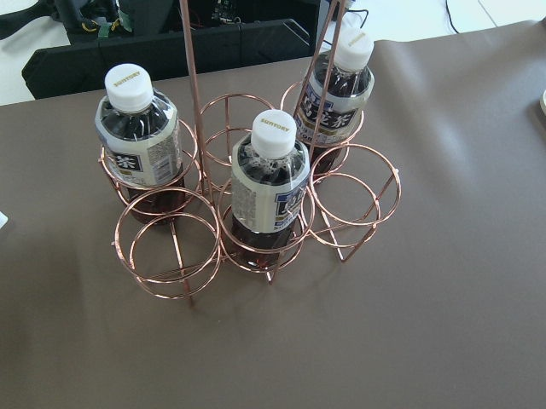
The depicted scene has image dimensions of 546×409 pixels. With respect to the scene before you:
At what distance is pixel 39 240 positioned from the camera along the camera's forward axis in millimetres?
437

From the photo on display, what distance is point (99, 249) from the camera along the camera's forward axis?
0.439 m

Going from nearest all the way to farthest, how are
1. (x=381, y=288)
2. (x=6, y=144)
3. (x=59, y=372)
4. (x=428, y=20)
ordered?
(x=59, y=372) < (x=381, y=288) < (x=6, y=144) < (x=428, y=20)

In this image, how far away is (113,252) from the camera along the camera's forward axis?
439 millimetres

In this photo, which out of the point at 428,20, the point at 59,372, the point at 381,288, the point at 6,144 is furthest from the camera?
the point at 428,20

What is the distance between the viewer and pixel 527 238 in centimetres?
49.5

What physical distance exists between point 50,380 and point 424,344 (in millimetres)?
381

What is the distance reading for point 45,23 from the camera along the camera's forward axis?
71.0cm

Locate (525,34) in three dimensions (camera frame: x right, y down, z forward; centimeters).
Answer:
(41.8, -28.7, 65.5)

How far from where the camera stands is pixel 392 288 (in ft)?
1.481

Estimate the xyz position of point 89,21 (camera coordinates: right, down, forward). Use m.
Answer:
(-0.292, -0.294, 0.628)

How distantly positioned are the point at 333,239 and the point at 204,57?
316 millimetres

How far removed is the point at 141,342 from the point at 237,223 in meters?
0.164

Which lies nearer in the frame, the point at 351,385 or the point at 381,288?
the point at 351,385

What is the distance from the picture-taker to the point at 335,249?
0.465 meters

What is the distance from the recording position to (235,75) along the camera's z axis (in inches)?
22.20

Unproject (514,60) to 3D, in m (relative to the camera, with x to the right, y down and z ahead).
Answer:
(0.382, -0.232, 0.627)

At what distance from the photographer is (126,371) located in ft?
1.278

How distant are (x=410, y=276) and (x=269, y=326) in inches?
6.87

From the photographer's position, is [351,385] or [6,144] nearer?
[351,385]

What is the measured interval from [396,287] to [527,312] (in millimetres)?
155

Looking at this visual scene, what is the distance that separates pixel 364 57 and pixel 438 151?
0.275m

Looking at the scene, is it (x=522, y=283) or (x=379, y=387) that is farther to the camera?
(x=522, y=283)
